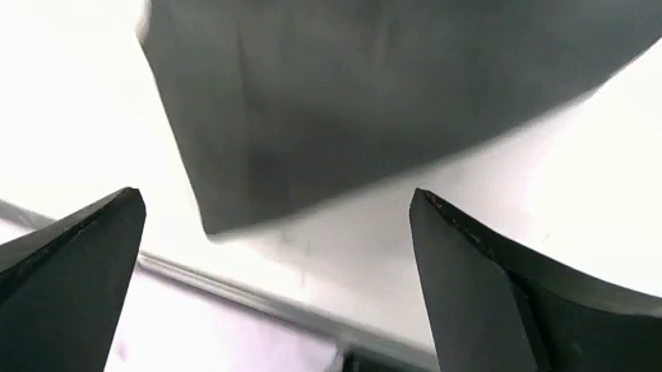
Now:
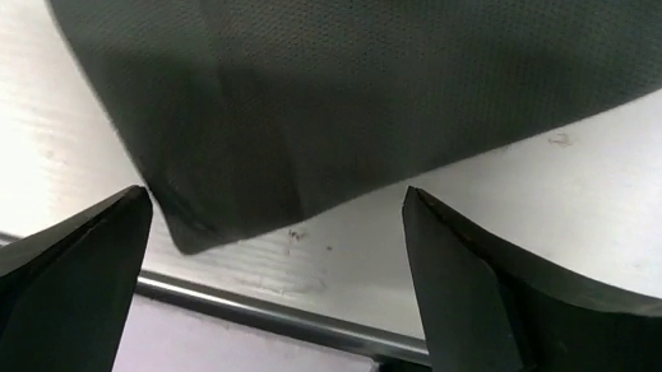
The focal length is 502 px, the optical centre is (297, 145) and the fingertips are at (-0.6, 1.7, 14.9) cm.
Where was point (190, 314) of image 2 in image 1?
[199, 298]
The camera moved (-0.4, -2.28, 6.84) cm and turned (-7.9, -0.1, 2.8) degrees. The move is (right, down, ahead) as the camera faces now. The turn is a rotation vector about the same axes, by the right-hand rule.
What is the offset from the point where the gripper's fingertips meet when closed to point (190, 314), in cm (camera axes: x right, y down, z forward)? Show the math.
In image 1: (199, 298)
Lens distortion: small
With the camera's turn undone = (199, 298) rotated by (7.9, 0.1, -2.8) degrees = (209, 229)
Parallax in y = 229 - 314 = -85 px
Pixels from centre = 229 - 145 = 84 px
Depth = (focal length × move down - pixels from centre × move ahead) / parallax = (502 × (-2.28) - 84 × 6.84) / (-85) = (-1144.56 - 574.56) / (-85) = -1719.12 / (-85) = 20.2 cm
Right of the camera = (x - centre x) × depth / focal length = (190 - 297) × 20.2 / 502 = -4.3 cm
Down from the camera = (y - centre y) × depth / focal length = (314 - 145) × 20.2 / 502 = 6.8 cm
From the fingertips = (right, down, depth) - fingertips = (-4.3, 6.8, 20.2) - (-0.6, 1.7, 14.9) = (-3.7, 5.1, 5.3) cm
Between the fingers? no
